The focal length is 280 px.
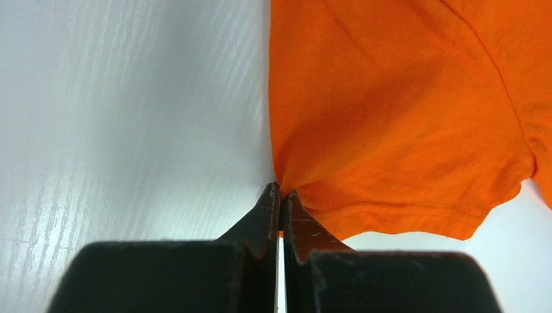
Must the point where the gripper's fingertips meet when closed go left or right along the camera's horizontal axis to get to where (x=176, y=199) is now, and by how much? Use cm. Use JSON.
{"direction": "left", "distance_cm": 5.5}

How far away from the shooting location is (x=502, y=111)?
0.161 m

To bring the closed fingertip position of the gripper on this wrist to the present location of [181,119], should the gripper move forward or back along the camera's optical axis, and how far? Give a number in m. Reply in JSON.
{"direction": "back", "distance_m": 0.020}

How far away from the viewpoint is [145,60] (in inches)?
4.54

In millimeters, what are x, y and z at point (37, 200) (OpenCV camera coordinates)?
(-117, 21, 133)

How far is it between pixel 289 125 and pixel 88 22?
0.091 m

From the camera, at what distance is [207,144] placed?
13.7 centimetres

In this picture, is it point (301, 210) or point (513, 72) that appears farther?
point (513, 72)

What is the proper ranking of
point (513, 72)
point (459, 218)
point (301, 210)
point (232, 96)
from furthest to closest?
point (459, 218) → point (513, 72) → point (232, 96) → point (301, 210)

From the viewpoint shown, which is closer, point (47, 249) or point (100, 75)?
point (100, 75)

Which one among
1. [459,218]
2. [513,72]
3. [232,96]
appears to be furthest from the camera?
[459,218]

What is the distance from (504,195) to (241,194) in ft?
0.587

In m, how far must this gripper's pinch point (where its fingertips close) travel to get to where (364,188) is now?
0.051

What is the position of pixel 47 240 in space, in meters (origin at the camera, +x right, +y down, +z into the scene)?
(-0.121, 0.044, 0.145)

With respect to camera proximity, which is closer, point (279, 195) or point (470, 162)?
point (279, 195)

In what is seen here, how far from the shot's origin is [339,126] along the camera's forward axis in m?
0.140

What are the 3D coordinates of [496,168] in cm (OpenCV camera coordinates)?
(14.0, 0.8, 18.1)

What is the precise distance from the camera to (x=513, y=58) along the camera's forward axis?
14.8 cm

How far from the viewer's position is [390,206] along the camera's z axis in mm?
175

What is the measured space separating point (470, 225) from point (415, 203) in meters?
0.054

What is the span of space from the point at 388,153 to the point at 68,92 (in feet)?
0.505

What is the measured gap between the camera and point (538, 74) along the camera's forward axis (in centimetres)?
15.6

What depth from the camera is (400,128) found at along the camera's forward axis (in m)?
0.142

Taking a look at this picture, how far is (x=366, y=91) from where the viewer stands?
0.450ft

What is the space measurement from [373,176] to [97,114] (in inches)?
5.59

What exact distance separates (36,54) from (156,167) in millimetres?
63

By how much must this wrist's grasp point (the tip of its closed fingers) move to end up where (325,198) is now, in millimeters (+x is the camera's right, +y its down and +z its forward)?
(25, 5, 12)
